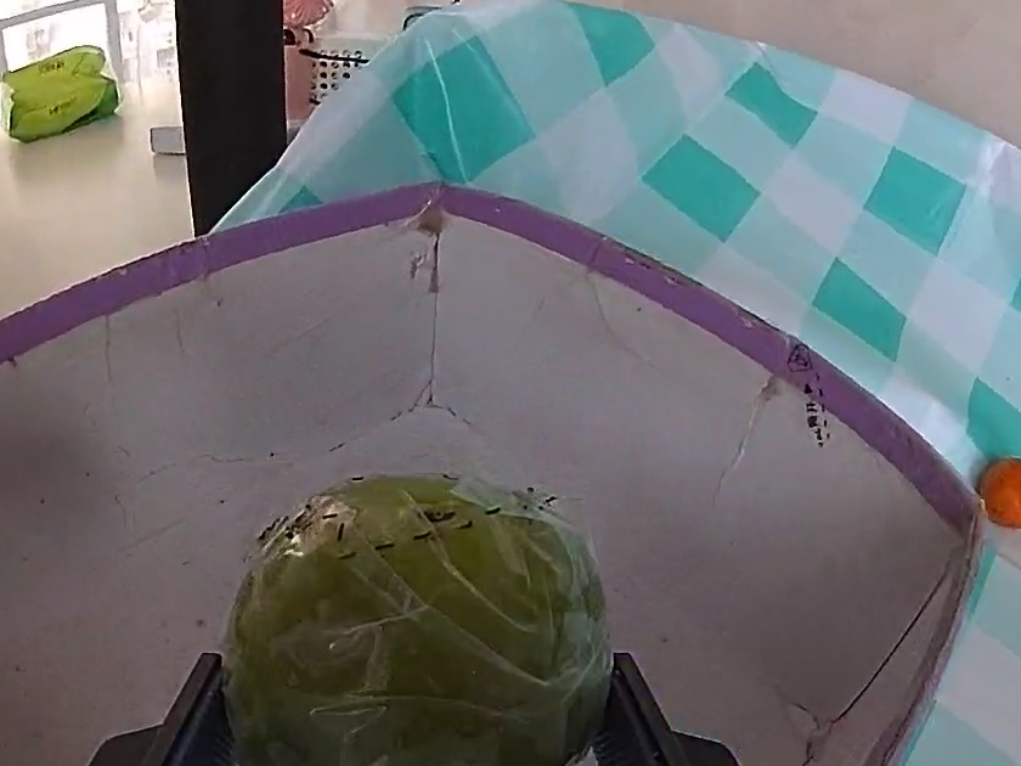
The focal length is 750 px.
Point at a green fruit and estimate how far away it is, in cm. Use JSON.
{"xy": [419, 653], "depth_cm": 8.8}
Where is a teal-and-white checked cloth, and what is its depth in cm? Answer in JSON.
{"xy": [966, 280], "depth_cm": 36.0}
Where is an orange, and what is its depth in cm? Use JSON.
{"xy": [1014, 494], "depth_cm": 30.0}
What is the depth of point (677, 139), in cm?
38.2
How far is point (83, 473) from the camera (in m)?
0.275
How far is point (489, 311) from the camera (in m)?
0.312
